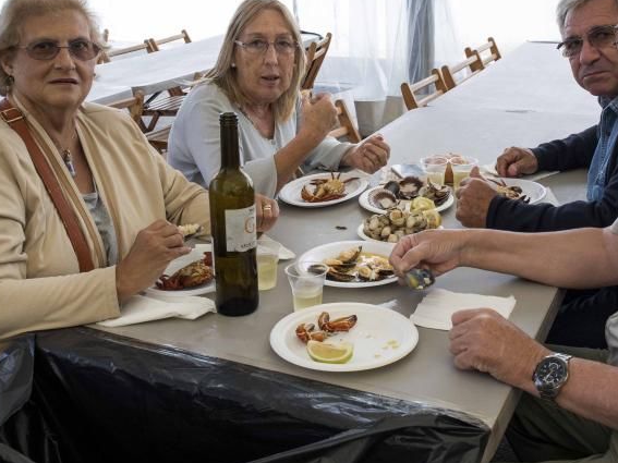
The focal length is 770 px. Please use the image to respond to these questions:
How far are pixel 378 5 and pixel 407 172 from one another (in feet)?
11.2

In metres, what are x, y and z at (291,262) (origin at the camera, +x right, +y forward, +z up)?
(-0.04, 1.77, -0.07)

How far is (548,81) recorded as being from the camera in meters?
3.78

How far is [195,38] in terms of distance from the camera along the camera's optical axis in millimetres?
6757

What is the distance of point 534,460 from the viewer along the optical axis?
1.70m

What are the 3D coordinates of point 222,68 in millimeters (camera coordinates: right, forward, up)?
(-262, 2428, 505)

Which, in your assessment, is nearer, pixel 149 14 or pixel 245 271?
pixel 245 271

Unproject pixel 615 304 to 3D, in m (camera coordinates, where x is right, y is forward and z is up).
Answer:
(0.75, 1.83, -0.18)

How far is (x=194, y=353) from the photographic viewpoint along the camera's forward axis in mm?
1367

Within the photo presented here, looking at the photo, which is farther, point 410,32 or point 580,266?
point 410,32

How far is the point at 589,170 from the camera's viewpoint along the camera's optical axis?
2353 millimetres

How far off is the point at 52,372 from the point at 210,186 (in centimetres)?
43

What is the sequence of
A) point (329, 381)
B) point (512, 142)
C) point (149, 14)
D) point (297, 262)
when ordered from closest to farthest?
point (329, 381), point (297, 262), point (512, 142), point (149, 14)

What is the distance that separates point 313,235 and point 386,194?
1.00 feet

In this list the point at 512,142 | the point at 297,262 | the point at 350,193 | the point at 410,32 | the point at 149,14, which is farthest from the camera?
the point at 149,14

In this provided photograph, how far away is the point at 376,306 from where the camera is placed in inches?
58.4

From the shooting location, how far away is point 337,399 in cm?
119

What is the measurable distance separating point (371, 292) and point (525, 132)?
1.54m

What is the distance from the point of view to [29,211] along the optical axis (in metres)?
1.60

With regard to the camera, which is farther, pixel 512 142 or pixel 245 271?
pixel 512 142

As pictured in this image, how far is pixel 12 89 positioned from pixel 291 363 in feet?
3.04

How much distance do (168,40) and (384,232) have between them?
4.56 metres

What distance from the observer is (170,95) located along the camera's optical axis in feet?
17.9
